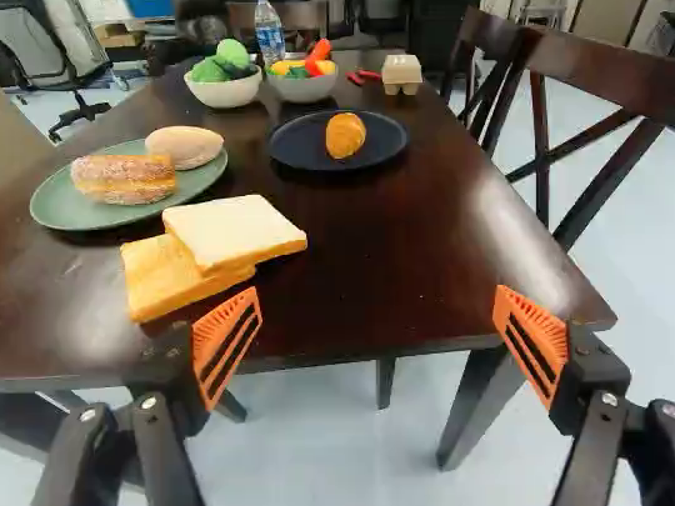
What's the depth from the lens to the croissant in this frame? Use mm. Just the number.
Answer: 492
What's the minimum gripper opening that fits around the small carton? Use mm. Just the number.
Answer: 97
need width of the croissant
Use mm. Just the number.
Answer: 68
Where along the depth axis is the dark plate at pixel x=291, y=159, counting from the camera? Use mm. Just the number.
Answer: 491
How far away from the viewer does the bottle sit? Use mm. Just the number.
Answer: 635
